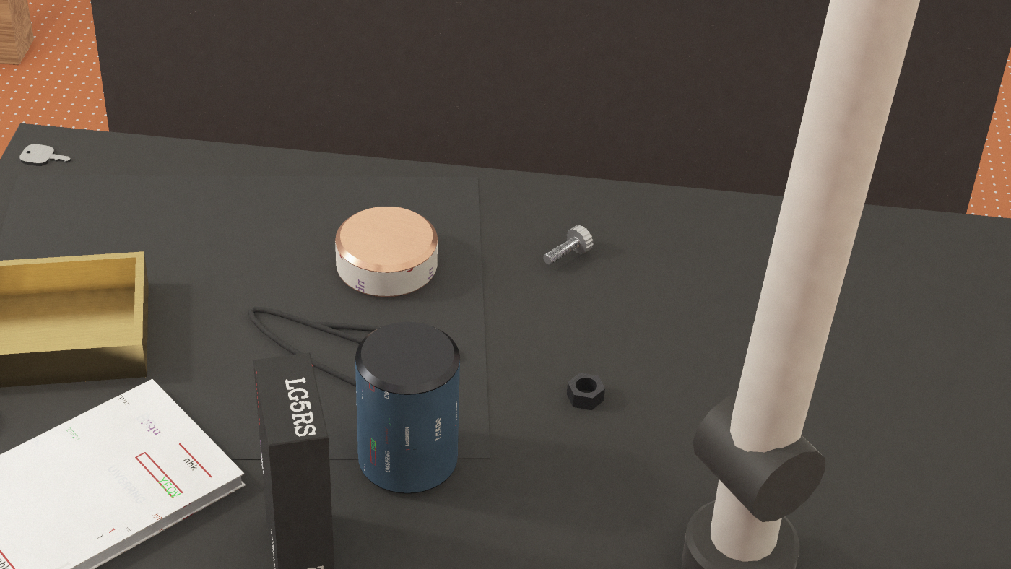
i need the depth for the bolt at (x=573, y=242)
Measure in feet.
Around 4.8 feet.
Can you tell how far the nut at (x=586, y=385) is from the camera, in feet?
Around 4.4 feet.
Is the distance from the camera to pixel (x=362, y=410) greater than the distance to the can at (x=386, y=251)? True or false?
False.
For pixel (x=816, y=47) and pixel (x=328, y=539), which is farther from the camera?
Pixel (x=816, y=47).
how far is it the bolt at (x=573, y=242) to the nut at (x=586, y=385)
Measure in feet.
Around 0.5 feet.
